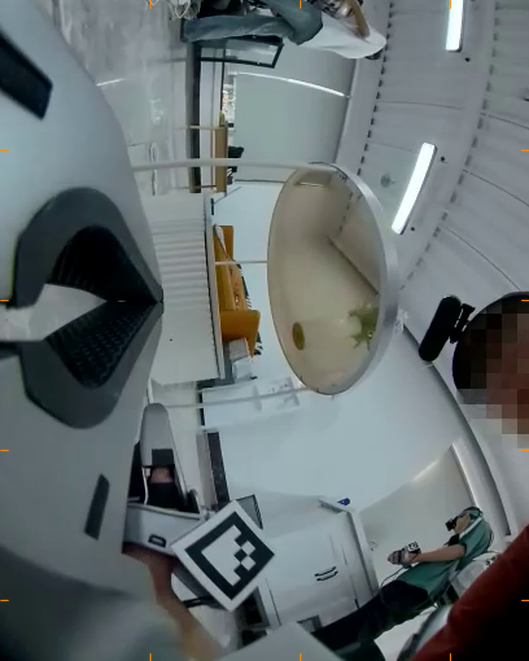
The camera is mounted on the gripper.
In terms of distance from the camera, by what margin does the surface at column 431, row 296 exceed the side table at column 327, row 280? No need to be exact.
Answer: 165 centimetres
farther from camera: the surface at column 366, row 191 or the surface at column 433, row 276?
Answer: the surface at column 433, row 276
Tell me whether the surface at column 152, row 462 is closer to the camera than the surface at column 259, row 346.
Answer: yep
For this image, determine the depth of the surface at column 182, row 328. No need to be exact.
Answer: 29 centimetres
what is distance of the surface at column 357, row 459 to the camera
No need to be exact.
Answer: 149 centimetres
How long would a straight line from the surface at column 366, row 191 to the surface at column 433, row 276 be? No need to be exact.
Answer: 264 centimetres
